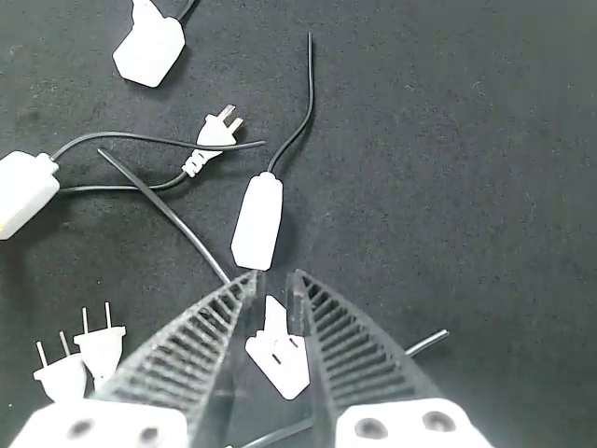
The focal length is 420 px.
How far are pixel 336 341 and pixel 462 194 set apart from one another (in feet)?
0.634

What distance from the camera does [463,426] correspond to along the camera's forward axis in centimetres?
7.8

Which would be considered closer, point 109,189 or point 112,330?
point 112,330

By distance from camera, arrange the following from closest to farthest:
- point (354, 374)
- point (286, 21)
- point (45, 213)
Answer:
point (354, 374)
point (45, 213)
point (286, 21)

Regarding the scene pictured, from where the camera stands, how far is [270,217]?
234mm

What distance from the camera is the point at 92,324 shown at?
9.43 inches

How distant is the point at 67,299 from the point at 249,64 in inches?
7.57

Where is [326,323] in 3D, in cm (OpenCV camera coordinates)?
(0.9, 2.7, 11.0)

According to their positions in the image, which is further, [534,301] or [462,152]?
[462,152]

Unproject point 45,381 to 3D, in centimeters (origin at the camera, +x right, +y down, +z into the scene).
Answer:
(-12.8, 8.4, 21.8)

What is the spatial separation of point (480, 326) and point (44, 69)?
1.088ft

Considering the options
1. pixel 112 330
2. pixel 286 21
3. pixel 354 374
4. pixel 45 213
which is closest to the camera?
pixel 354 374

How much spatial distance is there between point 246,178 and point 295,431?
147 mm

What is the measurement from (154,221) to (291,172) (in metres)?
0.090

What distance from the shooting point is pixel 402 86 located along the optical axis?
0.964 ft

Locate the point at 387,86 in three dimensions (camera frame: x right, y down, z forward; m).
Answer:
(0.065, -0.091, 0.294)

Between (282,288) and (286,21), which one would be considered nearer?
(282,288)

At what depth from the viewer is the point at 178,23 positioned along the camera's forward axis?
30.5 centimetres

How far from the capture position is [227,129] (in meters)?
0.272

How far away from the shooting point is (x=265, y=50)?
1.003 feet

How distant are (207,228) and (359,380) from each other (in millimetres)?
182

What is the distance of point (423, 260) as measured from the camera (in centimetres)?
25.1

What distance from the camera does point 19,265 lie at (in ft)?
0.825
